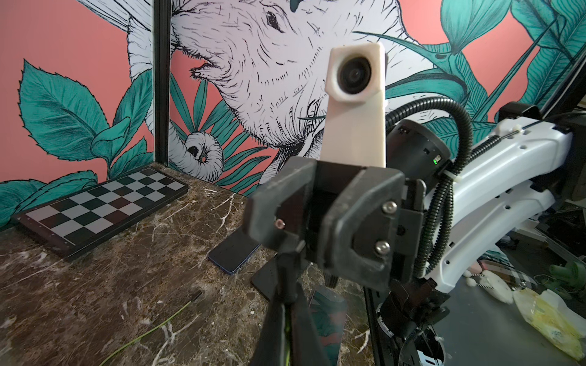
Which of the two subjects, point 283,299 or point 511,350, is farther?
point 511,350

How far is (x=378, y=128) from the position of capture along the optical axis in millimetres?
140

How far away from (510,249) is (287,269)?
113.2 cm

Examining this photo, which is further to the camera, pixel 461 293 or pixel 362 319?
pixel 461 293

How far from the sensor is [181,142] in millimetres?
742

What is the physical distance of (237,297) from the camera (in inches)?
15.39

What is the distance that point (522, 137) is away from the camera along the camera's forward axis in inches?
9.31

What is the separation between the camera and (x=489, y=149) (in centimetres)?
24.7

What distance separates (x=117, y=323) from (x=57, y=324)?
71 mm

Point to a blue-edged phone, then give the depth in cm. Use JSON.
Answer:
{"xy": [235, 252], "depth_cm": 47.1}

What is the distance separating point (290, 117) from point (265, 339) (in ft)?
1.966

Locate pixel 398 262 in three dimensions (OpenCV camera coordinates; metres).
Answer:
(0.069, 0.050, 0.129)

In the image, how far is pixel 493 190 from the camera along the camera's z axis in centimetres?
24.7

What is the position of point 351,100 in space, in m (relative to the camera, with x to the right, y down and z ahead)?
(0.042, -0.048, 0.137)

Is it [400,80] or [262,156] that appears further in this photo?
[262,156]

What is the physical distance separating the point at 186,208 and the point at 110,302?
0.252 meters

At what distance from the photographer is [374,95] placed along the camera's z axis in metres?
0.135

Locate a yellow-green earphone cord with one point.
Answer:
[287,330]

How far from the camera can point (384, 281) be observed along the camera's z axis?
4.24 inches
